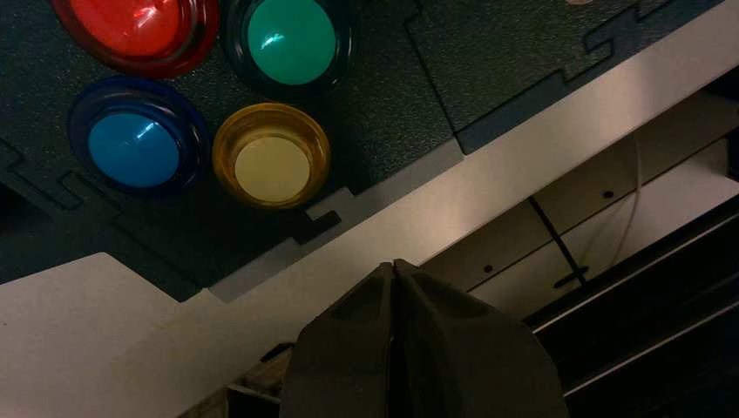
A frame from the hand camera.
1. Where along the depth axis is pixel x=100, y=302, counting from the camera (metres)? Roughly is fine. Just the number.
0.23
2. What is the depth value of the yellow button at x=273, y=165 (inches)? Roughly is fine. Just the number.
4
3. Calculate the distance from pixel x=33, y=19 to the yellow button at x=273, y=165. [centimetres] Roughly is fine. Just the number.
6
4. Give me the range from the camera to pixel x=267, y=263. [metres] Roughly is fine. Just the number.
0.14
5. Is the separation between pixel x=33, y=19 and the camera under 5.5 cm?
no
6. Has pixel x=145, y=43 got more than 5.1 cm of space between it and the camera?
yes
